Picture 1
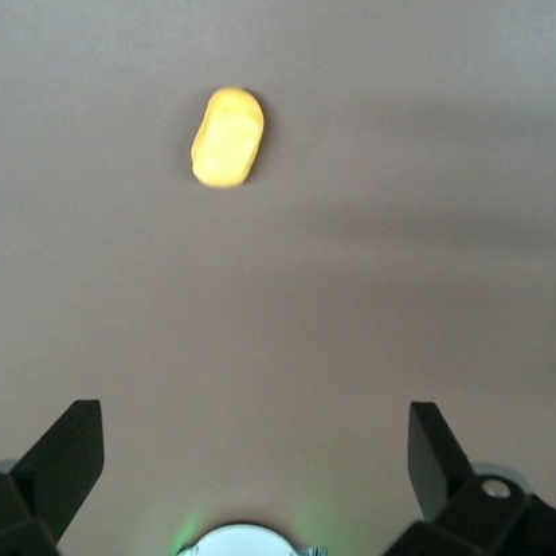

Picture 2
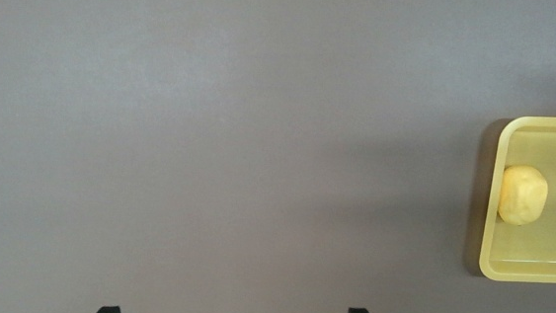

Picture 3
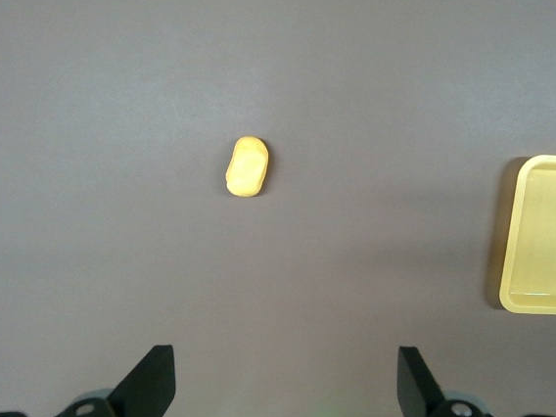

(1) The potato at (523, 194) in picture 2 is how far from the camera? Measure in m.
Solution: 0.562
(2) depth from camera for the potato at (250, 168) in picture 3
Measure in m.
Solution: 0.562
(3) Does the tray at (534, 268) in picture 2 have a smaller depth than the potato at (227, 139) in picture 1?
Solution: no
